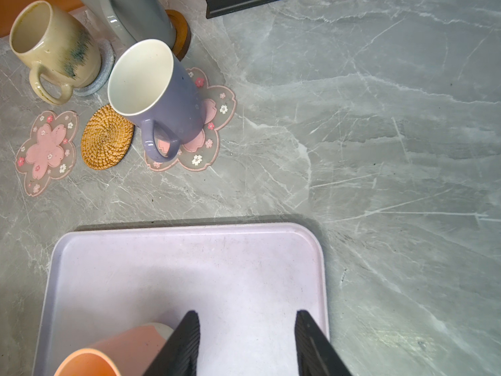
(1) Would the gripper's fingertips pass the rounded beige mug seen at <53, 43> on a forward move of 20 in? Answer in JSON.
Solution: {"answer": true}
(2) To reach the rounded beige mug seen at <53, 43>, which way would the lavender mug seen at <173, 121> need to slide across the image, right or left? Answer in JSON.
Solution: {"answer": "left"}
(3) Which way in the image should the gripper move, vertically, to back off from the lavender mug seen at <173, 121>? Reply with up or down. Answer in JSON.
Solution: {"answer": "down"}
